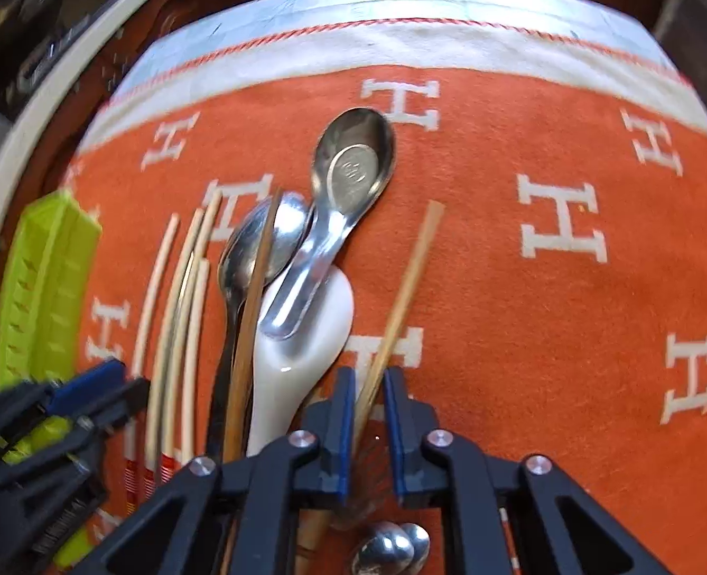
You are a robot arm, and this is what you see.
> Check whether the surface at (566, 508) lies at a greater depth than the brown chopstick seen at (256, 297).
No
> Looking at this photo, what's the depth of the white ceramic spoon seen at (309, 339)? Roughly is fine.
Approximately 0.12 m.
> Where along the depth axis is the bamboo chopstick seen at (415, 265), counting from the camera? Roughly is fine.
Close to 0.14 m.
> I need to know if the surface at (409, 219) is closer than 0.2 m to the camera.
Yes
